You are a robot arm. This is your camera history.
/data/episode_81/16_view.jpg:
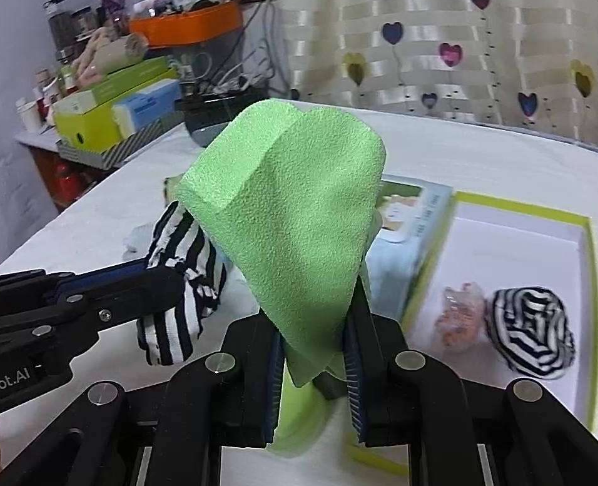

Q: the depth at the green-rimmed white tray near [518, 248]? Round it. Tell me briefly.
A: Estimated at 13 inches.
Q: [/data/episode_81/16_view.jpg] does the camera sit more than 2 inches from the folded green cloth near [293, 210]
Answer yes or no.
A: Yes.
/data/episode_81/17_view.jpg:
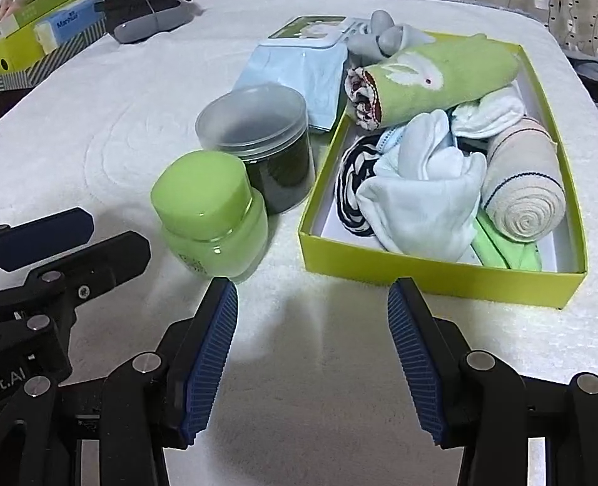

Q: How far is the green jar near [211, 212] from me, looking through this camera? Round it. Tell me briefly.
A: Somewhere near 7 inches.
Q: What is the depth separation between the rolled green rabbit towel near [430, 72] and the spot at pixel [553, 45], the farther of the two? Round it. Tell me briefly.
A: Roughly 7 inches.
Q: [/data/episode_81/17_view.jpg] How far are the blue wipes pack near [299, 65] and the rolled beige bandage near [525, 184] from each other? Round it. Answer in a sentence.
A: It comes to 7 inches.
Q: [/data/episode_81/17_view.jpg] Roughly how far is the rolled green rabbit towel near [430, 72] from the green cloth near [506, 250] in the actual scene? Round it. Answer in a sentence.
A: It comes to 4 inches.
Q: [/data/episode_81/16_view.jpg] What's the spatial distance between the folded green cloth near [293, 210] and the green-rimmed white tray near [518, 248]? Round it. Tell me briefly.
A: Just about 13 inches.
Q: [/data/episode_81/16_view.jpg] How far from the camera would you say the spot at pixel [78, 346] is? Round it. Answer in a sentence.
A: It's 4 inches away.
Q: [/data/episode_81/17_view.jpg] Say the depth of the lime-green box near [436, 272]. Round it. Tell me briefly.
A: Looks like 7 inches.
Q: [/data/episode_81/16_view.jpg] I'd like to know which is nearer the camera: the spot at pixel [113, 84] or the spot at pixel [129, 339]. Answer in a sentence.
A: The spot at pixel [129, 339] is in front.
